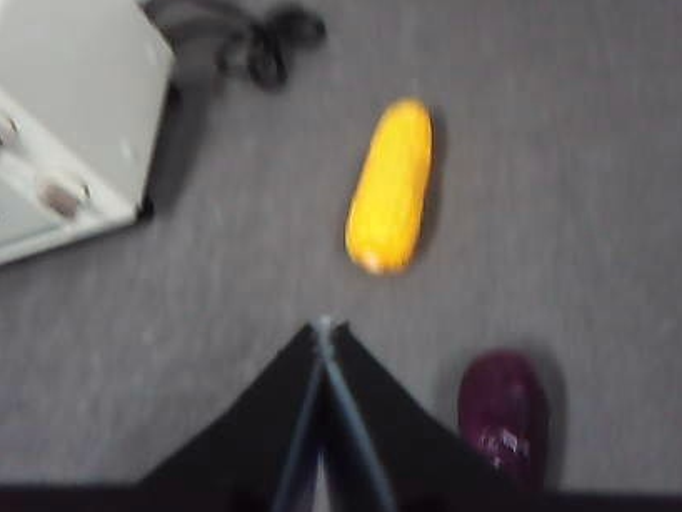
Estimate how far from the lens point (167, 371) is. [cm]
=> 51.8 cm.
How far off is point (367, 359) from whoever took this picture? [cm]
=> 11.6 cm.
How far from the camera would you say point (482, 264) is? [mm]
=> 458 mm.
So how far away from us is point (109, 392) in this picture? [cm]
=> 53.0 cm.
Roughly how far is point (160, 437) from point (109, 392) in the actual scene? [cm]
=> 6.4 cm.
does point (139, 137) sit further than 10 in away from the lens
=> Yes.
